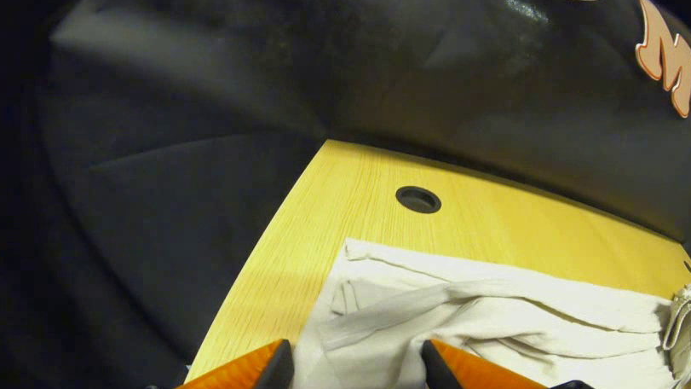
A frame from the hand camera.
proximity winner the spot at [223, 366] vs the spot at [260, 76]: spot at [223, 366]
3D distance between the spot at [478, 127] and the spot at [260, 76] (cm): 29.2
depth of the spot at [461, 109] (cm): 32.2
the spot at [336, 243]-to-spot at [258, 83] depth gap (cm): 6.2
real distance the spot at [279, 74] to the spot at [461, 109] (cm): 23.4
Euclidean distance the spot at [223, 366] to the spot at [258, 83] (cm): 32.3
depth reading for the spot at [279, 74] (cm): 29.8
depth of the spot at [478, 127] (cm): 33.6
